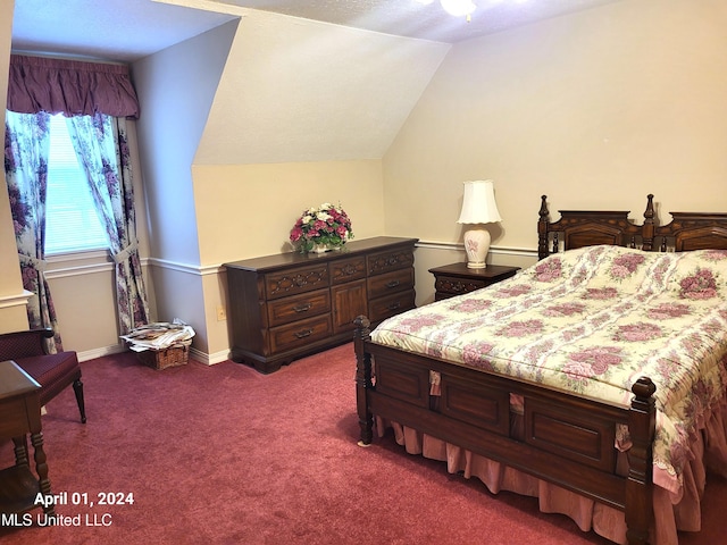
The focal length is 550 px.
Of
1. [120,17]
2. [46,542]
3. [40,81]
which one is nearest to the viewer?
[46,542]

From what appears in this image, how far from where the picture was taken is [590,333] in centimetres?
254

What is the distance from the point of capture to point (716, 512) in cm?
221

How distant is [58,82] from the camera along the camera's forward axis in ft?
13.2

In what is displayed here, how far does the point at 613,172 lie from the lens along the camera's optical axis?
382cm

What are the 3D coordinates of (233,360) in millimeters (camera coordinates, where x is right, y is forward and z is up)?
(-1025, 4340, -694)

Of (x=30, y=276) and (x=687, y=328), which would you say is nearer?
(x=687, y=328)

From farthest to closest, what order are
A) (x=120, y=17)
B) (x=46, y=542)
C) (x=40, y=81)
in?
(x=40, y=81), (x=120, y=17), (x=46, y=542)

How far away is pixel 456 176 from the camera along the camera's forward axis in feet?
15.6

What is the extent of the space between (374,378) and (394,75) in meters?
2.65

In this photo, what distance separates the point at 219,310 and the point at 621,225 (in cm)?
300

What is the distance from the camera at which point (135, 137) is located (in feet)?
15.2

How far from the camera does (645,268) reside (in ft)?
10.9

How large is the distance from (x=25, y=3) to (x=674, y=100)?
12.6 ft

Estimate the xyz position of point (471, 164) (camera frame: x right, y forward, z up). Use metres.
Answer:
(0.91, 4.61, 0.91)

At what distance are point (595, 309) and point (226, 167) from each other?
282 centimetres

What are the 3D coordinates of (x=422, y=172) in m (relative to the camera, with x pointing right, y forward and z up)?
(0.53, 5.00, 0.91)

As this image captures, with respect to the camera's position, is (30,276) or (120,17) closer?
(120,17)

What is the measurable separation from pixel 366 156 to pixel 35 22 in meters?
2.79

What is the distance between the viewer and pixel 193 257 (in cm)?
423

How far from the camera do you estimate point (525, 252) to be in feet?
14.4

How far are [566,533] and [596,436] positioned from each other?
444 millimetres

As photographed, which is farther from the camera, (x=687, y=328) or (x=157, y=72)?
(x=157, y=72)
